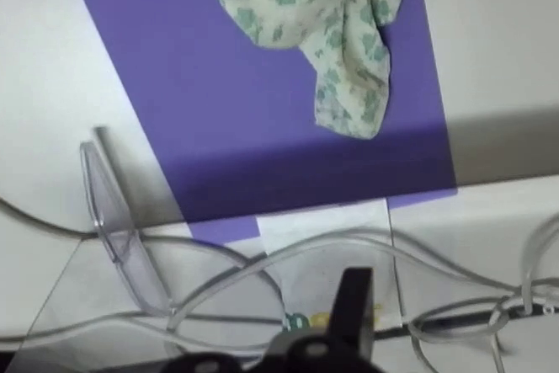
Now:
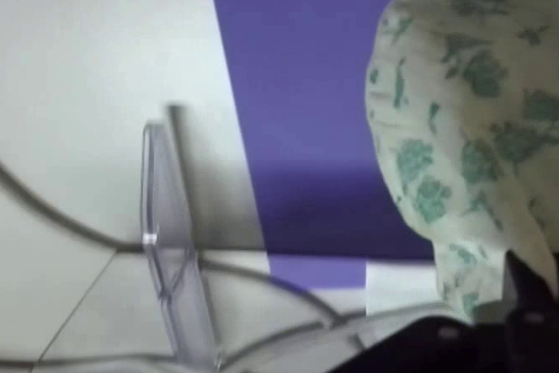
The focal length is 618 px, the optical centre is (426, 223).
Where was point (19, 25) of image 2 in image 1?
out of view
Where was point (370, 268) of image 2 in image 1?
[259, 220]
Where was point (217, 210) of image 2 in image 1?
[146, 199]
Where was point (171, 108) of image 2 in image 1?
[96, 129]
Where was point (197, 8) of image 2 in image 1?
[100, 63]
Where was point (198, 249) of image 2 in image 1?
[137, 228]
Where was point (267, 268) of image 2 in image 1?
[189, 233]
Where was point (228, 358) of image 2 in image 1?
[178, 305]
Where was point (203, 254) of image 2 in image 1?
[142, 231]
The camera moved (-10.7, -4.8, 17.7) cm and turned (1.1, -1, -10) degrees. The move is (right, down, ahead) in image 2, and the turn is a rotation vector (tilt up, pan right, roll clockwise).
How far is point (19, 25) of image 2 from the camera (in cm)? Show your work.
In image 1: out of view, so can't triangulate
Depth ≈ 33.5 cm
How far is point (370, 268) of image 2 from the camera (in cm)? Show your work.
In image 1: (259, 220)
Lens distortion: small
Without the rotation = (259, 220) rotated by (-1.1, 1, 10) degrees = (273, 204)
Disparity in x = 273 - 370 = -97 px
Pixels from centre = 273 - 426 = -153 px
Depth = (focal length × move right - pixels from centre × move ahead) / disparity = (618 × (-10.7) - (-153) × 17.7) / (-97) = (-6612.6 - (-2708.1)) / (-97) = -3904.5 / (-97) = 40.3 cm
